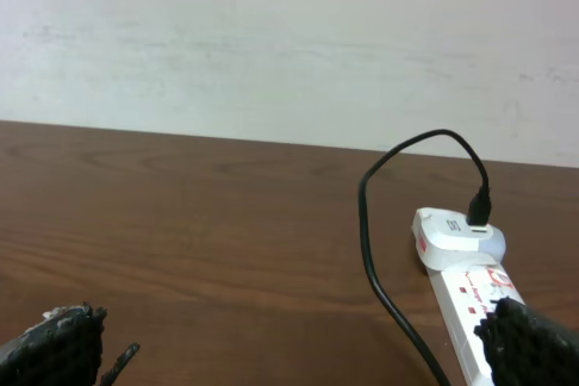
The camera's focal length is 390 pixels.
How far apart are the jaw tips and the black plug at (478, 215)? -> About 29.5 centimeters.
